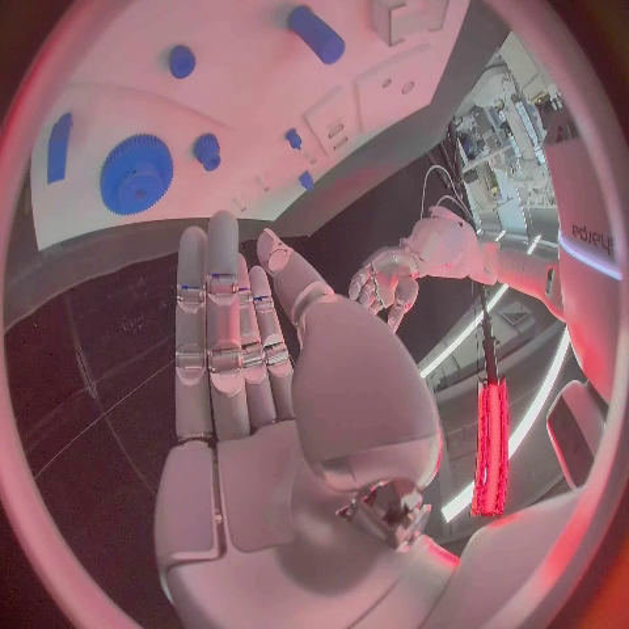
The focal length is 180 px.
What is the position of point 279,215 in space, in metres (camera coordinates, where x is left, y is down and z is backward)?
(0.068, -0.186, -0.386)

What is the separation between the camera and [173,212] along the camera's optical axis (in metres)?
0.15

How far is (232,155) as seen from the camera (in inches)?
5.73

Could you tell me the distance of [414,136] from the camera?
321 millimetres

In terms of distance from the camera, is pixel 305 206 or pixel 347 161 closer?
pixel 347 161

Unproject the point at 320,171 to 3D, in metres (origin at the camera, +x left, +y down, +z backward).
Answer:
(-0.022, -0.218, -0.292)

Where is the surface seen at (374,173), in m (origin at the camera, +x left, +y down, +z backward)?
(-0.209, -0.361, -0.474)

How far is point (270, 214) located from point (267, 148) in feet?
0.61

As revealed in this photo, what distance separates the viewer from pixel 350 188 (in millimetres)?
488

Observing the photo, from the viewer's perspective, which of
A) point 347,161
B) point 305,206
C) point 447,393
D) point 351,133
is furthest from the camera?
point 447,393

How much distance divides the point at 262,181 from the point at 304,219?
326mm

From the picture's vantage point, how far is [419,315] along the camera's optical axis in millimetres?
1162

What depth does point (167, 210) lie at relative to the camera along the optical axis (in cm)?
14.3

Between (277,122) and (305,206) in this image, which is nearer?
(277,122)

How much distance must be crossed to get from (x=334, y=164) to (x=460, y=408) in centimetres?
324.7

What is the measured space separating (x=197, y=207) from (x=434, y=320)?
59.20 inches

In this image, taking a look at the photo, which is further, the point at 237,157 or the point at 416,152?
the point at 416,152

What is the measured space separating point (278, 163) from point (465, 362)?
3524 millimetres

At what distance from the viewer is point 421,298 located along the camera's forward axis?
3.708 feet

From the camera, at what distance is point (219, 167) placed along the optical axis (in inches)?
5.83

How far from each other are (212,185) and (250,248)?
729 millimetres

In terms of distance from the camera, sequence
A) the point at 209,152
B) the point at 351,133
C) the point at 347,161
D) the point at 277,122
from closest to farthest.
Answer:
1. the point at 209,152
2. the point at 277,122
3. the point at 351,133
4. the point at 347,161

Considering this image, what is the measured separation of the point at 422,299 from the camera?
113.5 cm
